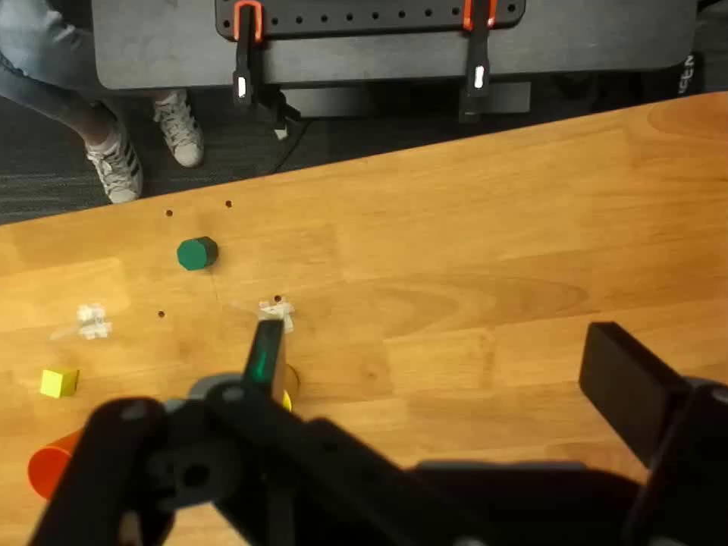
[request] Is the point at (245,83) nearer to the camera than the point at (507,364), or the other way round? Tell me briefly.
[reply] The point at (245,83), by the look of it.
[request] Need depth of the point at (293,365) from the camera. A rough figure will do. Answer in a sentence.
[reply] Its depth is about 702 millimetres.
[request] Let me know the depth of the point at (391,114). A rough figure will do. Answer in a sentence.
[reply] It's about 1316 millimetres away.
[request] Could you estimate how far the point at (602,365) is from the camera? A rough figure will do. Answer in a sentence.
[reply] It's roughly 154 millimetres from the lens.
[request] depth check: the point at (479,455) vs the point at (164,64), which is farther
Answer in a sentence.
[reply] My answer is the point at (479,455).
